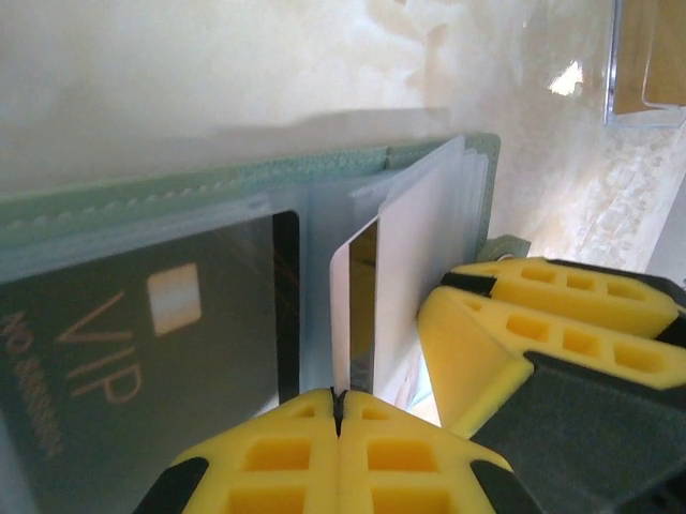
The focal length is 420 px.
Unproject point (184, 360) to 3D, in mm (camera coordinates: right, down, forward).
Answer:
(-30, 20, 83)

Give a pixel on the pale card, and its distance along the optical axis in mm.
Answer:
(418,252), 112 mm

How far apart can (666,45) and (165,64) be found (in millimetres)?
216

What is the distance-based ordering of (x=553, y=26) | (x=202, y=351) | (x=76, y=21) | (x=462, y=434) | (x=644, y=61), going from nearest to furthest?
(x=76, y=21) < (x=202, y=351) < (x=462, y=434) < (x=553, y=26) < (x=644, y=61)

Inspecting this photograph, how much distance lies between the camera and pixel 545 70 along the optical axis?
0.155m

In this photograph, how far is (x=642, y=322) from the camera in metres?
0.113

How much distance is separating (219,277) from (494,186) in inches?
4.63

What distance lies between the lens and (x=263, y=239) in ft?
0.279

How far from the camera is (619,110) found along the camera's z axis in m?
0.215

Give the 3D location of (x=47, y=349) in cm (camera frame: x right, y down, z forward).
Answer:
(-4.4, 1.4, 6.4)

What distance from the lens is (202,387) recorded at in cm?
8.8

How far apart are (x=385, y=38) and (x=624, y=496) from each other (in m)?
0.114

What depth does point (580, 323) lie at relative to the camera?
106 millimetres

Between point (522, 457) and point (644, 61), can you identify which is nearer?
point (522, 457)

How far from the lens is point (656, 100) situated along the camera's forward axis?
20.1 centimetres

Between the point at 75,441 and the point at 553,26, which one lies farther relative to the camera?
the point at 553,26

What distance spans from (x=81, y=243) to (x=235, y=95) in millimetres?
36

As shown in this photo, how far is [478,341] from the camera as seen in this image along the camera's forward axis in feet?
0.338
